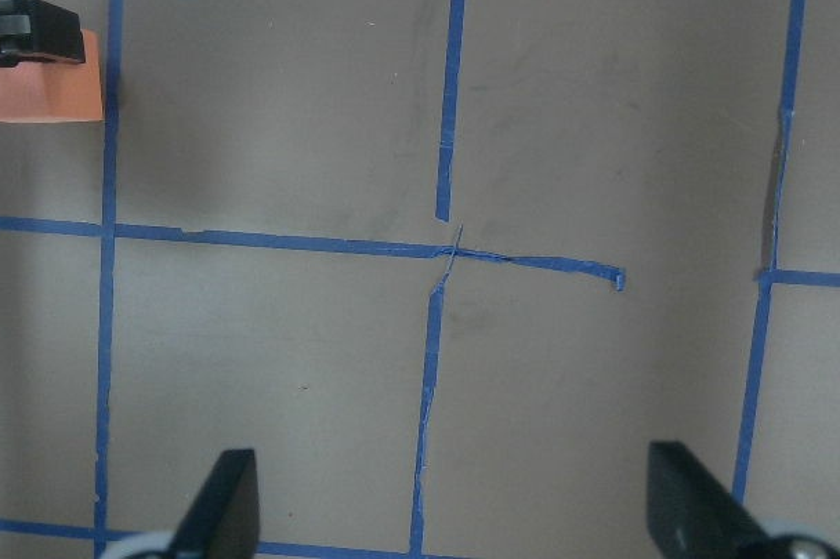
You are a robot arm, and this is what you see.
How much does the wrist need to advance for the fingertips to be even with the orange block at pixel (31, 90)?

Still 242 millimeters.

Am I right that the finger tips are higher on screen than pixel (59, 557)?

Yes.

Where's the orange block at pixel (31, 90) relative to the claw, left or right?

For the orange block at pixel (31, 90), it's left.

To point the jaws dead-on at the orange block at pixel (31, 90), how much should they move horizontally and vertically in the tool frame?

The gripper should go 240 millimeters to the left and 118 millimeters up.

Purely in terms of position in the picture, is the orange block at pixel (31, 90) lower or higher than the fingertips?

In the picture, the orange block at pixel (31, 90) appears higher than the fingertips.

